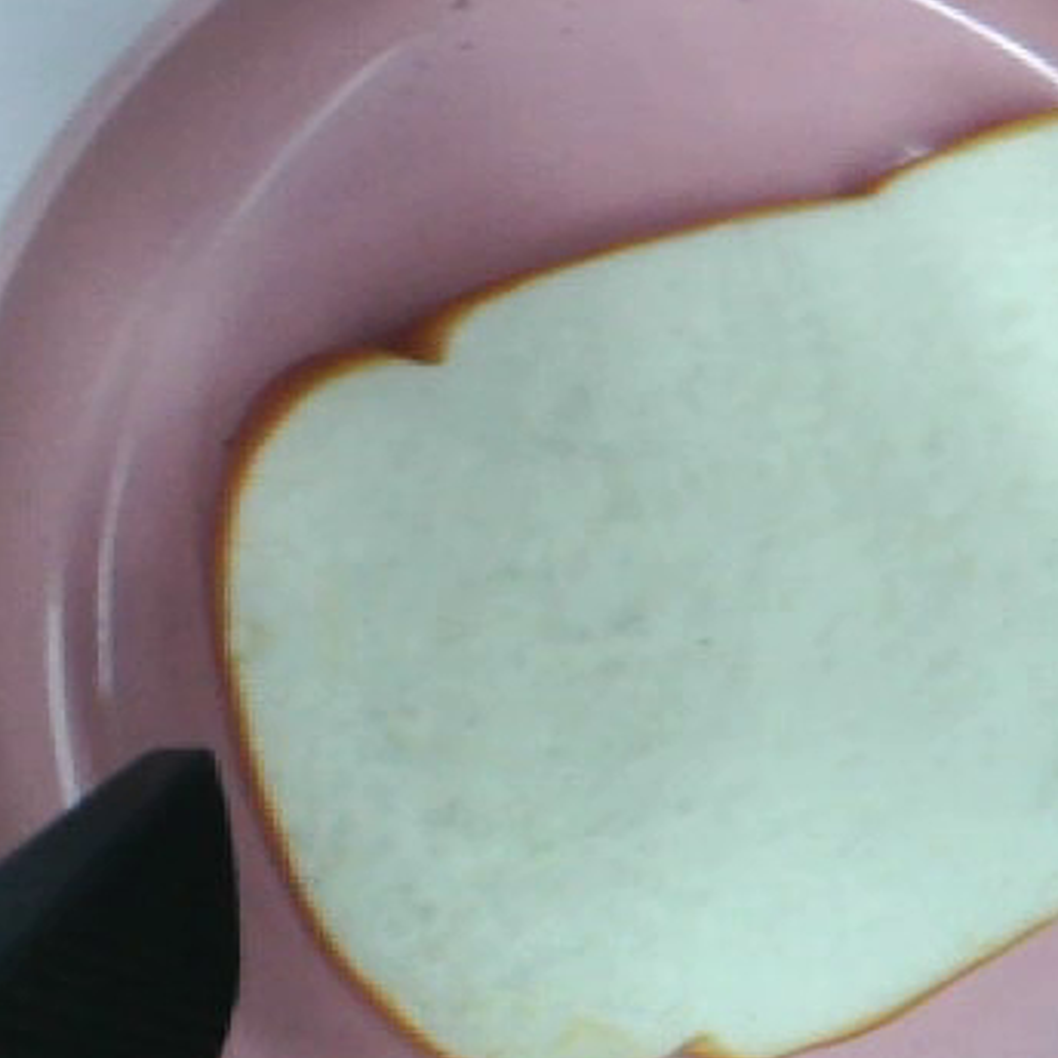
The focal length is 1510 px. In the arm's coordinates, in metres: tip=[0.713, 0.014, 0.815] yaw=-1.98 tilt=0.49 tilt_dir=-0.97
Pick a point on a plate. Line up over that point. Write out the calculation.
Plate: pixel (582, 29)
Where the gripper would land: (525, 736)
Error right in the picture ≈ 0.009 m
Error up in the picture ≈ 0.091 m
Picture right, in the arm's axes = (cos(yaw), sin(yaw)) = (cos(-1.98), sin(-1.98)) = (-0.398, -0.917)
Picture up, in the arm's axes = (-sin(yaw), cos(yaw)) = (0.917, -0.398)
Move = error right × picture right + error up × picture up = 0.009 × (-0.398, -0.917) + 0.091 × (0.917, -0.398) = (0.080, -0.044) m
Target = tip + move = (0.713, 0.014) + (0.080, -0.044) = (0.793, -0.030) m
Distance to move = √(0.080² + (-0.044)²) = 0.091 m
Lined up before the move (within 0.02 m)? 0.091 ≥ 0.02, so no
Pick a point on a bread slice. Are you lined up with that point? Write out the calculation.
Bread slice: pixel (715, 638)
Where the gripper would land: (525, 736)
Error right in the picture ≈ 0.022 m
Error up in the picture ≈ 0.012 m
Picture right, in the arm's axes = (cos(yaw), sin(yaw)) = (cos(-1.98), sin(-1.98)) = (-0.398, -0.917)
Picture up, in the arm's axes = (-sin(yaw), cos(yaw)) = (0.917, -0.398)
Move = error right × picture right + error up × picture up = 0.022 × (-0.398, -0.917) + 0.012 × (0.917, -0.398) = (0.002, -0.025) m
Target = tip + move = (0.713, 0.014) + (0.002, -0.025) = (0.715, -0.011) m
Distance to move = √(0.002² + (-0.025)²) = 0.025 m
Lined up (within 0.02 m)? 0.025 ≥ 0.02, so no
